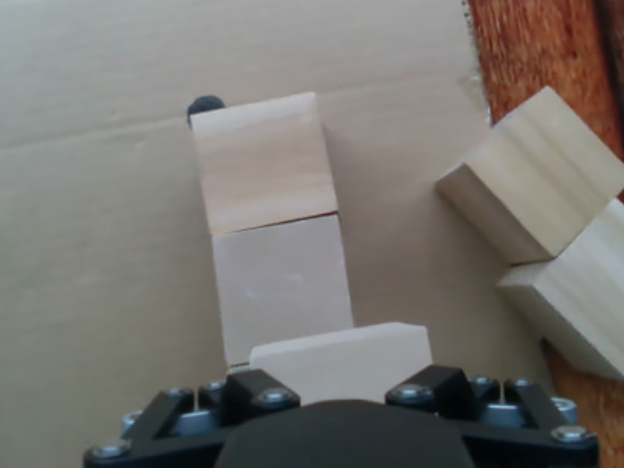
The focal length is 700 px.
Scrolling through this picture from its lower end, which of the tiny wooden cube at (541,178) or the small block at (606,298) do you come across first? the small block
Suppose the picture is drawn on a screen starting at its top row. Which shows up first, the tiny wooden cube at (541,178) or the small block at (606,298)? the tiny wooden cube
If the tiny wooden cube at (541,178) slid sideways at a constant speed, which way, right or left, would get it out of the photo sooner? right
